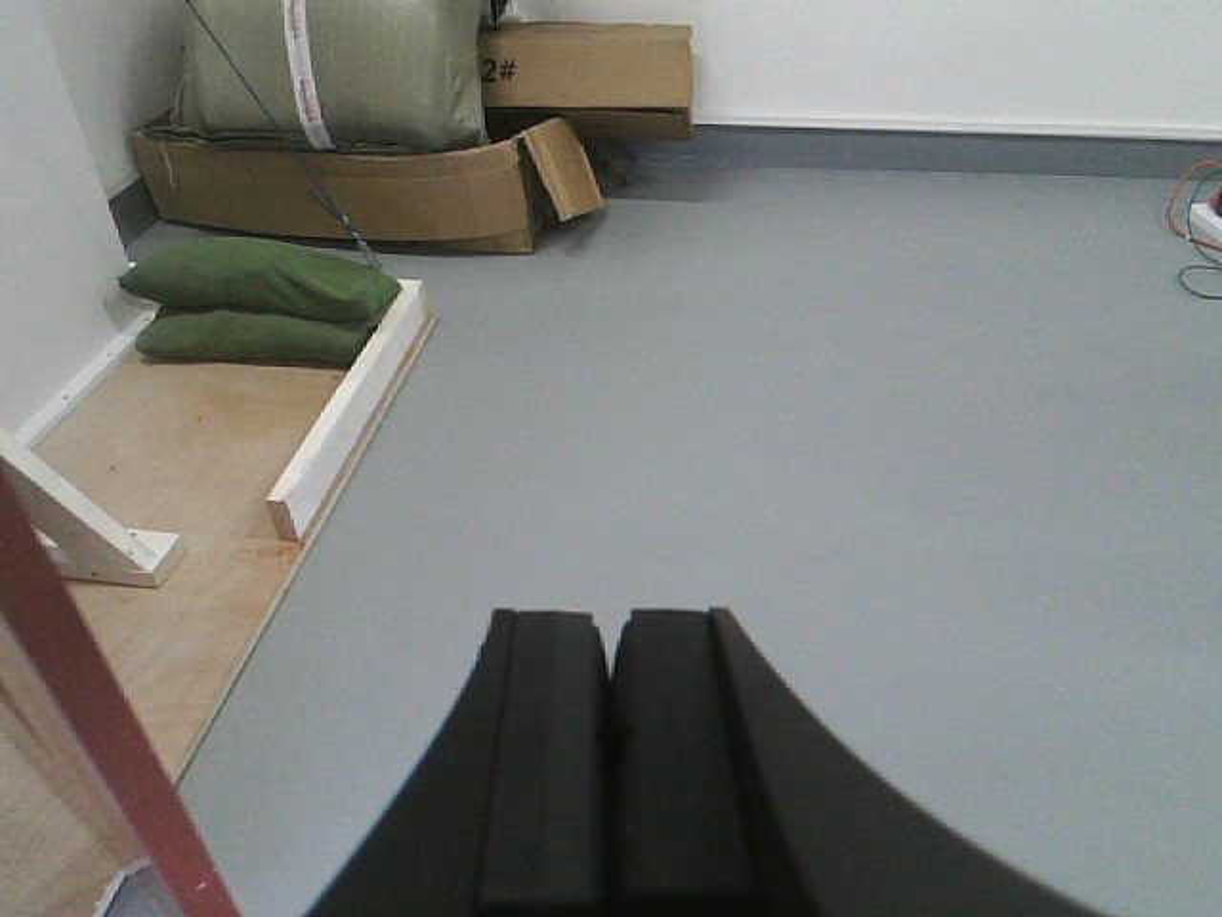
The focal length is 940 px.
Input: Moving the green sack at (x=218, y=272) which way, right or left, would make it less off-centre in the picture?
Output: right
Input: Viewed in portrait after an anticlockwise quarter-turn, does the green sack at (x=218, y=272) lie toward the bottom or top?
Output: bottom
